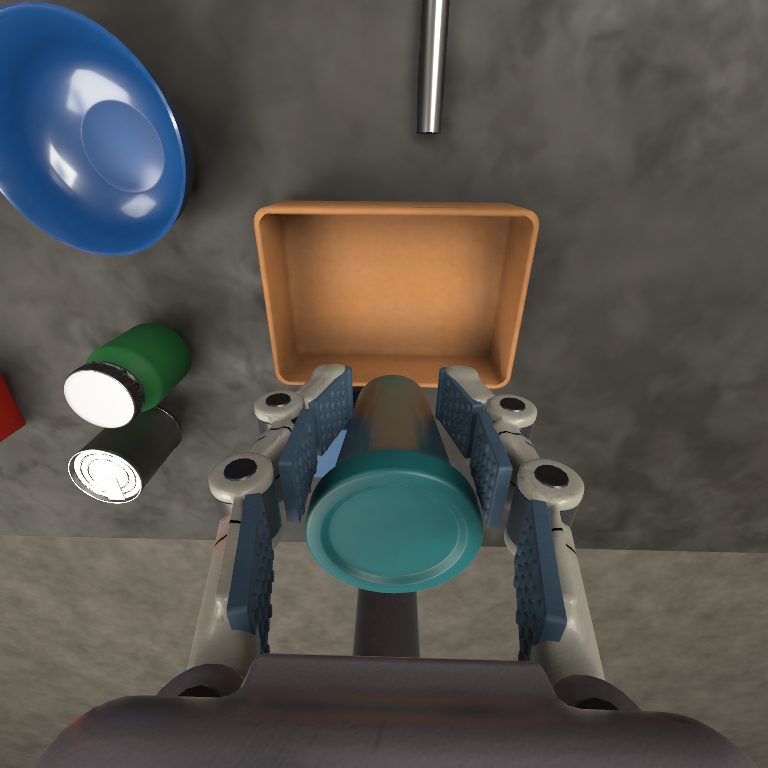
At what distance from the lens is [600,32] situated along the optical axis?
22.8 cm

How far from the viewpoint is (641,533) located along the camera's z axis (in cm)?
43.0

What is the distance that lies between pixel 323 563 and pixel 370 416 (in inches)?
1.94

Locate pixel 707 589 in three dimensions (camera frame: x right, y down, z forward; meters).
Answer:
(1.506, 0.957, 1.811)

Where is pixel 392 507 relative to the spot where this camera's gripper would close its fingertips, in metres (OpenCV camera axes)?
(-0.001, 0.025, -0.030)

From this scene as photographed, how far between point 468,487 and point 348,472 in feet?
0.113

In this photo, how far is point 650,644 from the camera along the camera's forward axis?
204.1 cm

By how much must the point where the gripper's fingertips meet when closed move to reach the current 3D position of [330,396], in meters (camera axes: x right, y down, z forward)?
(-0.022, -0.005, -0.008)

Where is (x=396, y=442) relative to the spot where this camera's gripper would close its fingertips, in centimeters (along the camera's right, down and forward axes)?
(0.0, 0.8, -2.1)

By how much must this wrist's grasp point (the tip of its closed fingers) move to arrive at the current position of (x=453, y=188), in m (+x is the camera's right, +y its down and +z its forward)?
(0.044, -0.145, 0.130)

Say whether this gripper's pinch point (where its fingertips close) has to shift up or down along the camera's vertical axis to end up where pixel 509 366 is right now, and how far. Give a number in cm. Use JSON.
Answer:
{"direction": "up", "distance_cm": 2.2}

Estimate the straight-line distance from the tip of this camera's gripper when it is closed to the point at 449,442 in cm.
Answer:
24.8

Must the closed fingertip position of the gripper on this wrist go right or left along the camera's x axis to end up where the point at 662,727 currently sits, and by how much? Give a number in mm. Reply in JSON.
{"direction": "right", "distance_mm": 26}

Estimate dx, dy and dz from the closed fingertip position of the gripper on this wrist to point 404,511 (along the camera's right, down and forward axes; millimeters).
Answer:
(2, 27, -30)

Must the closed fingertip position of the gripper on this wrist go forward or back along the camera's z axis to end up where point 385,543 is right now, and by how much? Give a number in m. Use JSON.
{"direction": "back", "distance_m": 0.023}

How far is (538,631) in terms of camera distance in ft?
0.223

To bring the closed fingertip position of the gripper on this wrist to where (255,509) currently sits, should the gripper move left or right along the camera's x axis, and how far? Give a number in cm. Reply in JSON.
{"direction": "left", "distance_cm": 3.2}

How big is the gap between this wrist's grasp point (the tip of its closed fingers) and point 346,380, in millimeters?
21

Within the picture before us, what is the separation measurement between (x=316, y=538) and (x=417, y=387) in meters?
0.077

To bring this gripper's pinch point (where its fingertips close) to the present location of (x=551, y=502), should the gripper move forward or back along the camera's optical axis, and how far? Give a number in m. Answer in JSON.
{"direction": "back", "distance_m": 0.053}
